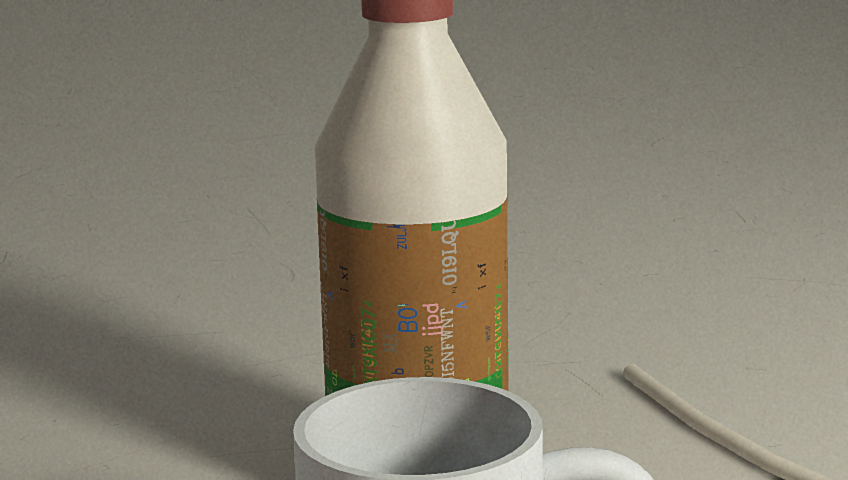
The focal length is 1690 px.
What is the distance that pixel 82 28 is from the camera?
1486mm

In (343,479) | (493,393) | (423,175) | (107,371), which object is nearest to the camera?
(343,479)

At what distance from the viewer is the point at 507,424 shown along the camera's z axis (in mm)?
482

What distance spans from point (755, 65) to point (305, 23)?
0.414 meters

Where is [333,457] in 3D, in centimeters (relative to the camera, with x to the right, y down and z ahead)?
(-2.6, 6.3, 48.6)

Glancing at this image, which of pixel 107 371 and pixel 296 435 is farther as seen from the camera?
pixel 107 371

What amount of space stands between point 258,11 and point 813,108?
23.20 inches

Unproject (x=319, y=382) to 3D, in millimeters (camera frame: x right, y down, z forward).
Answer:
(-44, 60, 709)

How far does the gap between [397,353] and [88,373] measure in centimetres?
21.4

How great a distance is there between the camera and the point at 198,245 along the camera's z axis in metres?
0.890

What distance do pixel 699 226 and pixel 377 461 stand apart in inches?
17.39

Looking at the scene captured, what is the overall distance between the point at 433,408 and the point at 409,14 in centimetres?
13.0

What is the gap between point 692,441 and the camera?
0.645m

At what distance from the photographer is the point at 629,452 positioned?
2.090 ft

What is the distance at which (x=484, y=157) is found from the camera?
0.549 meters

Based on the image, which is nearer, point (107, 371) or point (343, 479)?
point (343, 479)

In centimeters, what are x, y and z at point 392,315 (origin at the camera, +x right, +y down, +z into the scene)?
(-1.0, 2.5, 55.5)

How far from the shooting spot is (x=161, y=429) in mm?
666

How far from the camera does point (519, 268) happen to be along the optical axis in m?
0.843

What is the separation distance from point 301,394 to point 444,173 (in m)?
0.186

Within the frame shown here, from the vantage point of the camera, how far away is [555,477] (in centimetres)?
46.4

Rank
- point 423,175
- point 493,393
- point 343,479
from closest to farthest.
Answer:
point 343,479 → point 493,393 → point 423,175

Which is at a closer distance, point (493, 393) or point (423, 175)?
point (493, 393)
